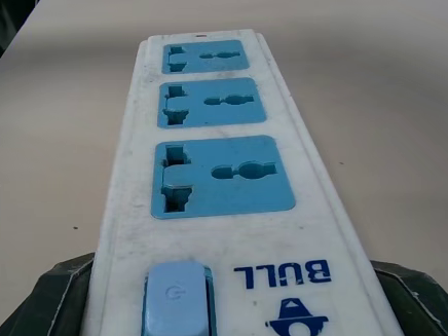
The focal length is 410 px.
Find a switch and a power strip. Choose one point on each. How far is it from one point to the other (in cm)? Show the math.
Switch: pixel (176, 312), depth ≈ 6.7 cm
Power strip: pixel (240, 323), depth ≈ 6.9 cm
Offset in the image plane ≈ 1.1 cm
Depth offset = 6.9 - 6.7 = 0.2 cm
Distance = √(offset in the image plane² + depth offset²) = √(1.1² + 0.2²) = 1.1 cm
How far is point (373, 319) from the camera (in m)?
0.068
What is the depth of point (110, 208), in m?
0.092
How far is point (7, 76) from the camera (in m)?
0.256
